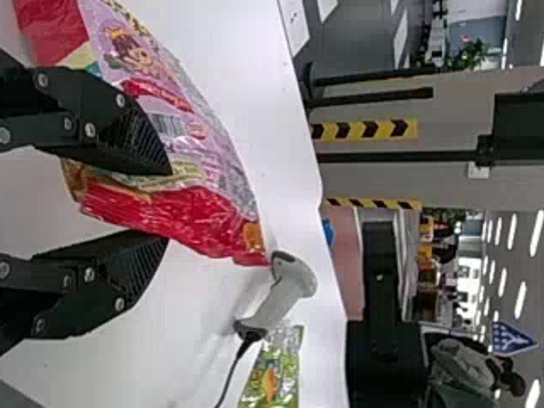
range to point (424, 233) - 10.76 m.
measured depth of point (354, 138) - 2.51 m.
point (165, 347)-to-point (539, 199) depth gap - 1.89 m.
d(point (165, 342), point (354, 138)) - 2.28 m.
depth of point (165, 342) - 0.43 m.
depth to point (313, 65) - 2.85 m.
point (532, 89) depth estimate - 1.51 m.
